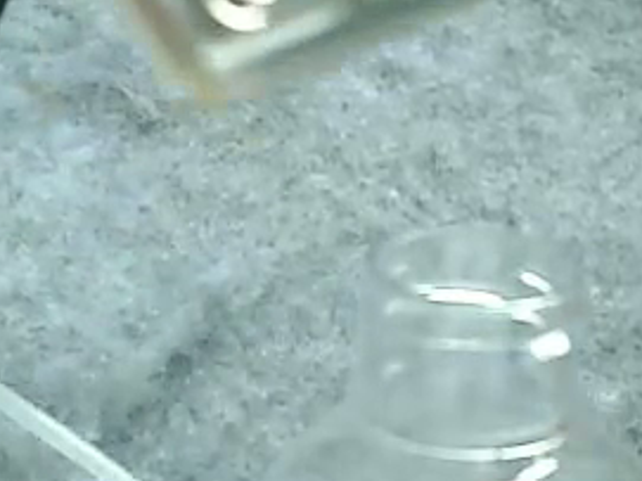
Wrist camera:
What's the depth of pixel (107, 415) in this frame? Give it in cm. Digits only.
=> 18.7
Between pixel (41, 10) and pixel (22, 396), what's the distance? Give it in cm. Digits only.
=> 9.0
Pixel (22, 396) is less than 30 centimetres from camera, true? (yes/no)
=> Yes.
